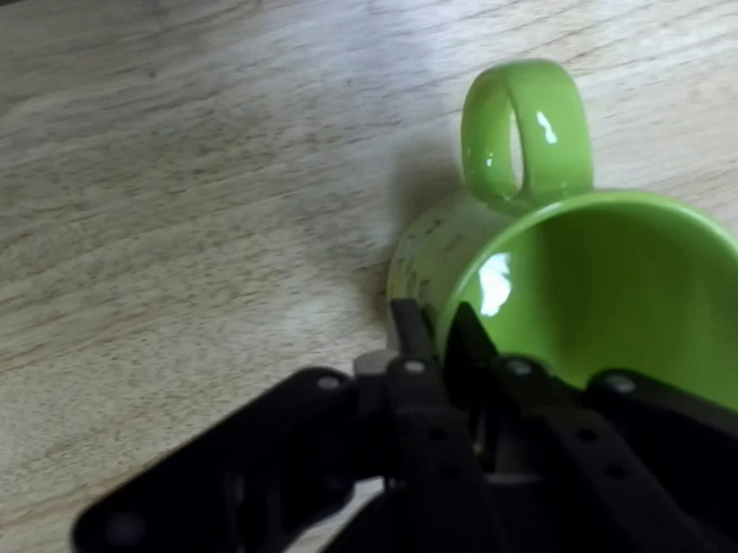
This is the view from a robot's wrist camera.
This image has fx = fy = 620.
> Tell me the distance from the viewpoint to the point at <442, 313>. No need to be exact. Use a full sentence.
The point at <442, 313> appears at a camera distance of 16 centimetres.
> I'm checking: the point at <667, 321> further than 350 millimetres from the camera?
no
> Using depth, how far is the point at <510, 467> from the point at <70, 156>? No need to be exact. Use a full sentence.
The real-world distance between the point at <510, 467> and the point at <70, 156> is approximately 21 centimetres.
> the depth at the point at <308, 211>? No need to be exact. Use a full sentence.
In camera coordinates, the point at <308, 211> has a depth of 25 centimetres.
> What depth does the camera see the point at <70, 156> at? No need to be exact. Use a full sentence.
The point at <70, 156> appears at a camera distance of 24 centimetres.
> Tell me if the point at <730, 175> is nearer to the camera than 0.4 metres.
yes
